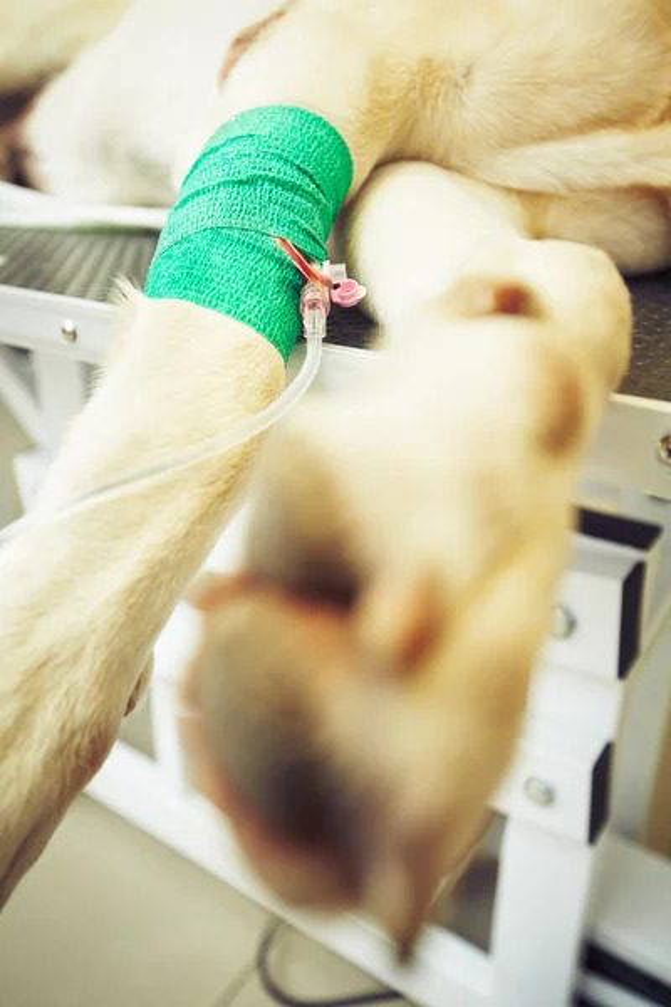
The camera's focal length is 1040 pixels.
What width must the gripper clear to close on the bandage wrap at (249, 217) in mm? 80 mm
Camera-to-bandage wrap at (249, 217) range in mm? 376 mm
